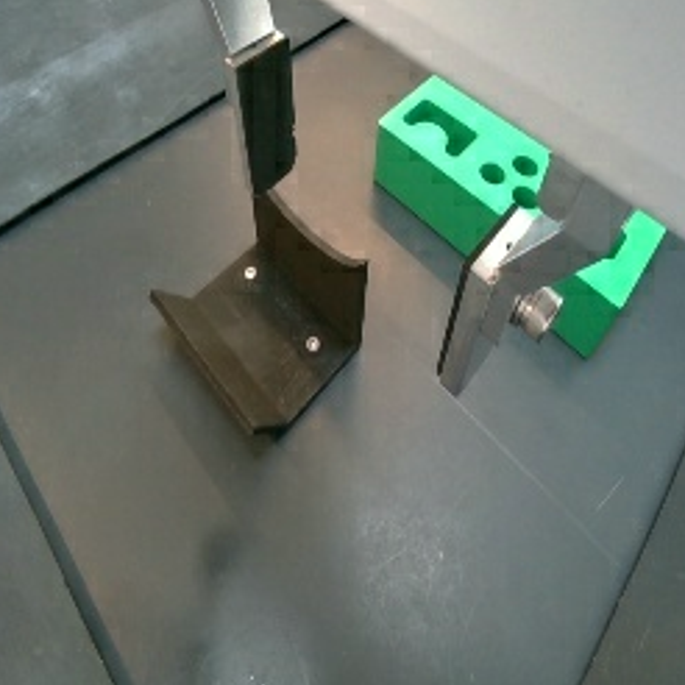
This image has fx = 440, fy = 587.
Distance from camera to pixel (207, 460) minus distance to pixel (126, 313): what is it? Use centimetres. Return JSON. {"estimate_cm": -5.3}
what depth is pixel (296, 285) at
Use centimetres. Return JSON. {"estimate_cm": 36.0}
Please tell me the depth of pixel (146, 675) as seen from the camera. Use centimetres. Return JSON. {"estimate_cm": 24.2}
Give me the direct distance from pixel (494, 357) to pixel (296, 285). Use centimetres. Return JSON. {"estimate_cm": 16.5}
